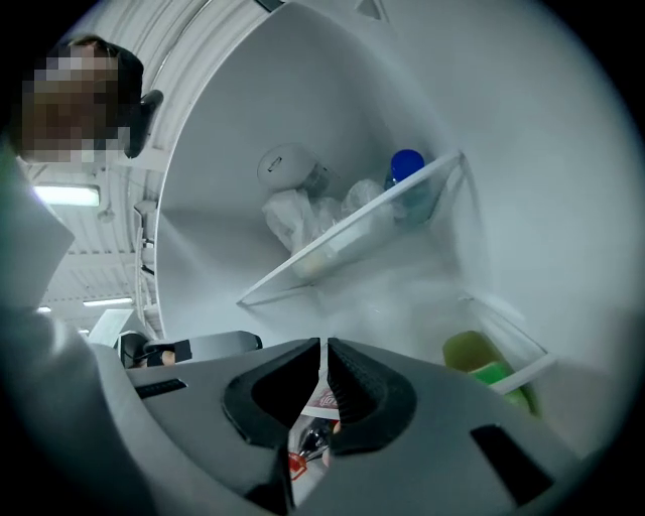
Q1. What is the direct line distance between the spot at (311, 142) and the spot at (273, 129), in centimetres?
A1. 7.8 cm

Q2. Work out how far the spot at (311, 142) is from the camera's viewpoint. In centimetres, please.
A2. 24.8 cm

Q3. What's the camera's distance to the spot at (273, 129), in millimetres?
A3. 199 mm

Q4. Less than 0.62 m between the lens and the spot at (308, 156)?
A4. yes

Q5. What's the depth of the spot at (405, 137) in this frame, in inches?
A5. 6.4 in

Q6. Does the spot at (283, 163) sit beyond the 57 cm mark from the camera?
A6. no

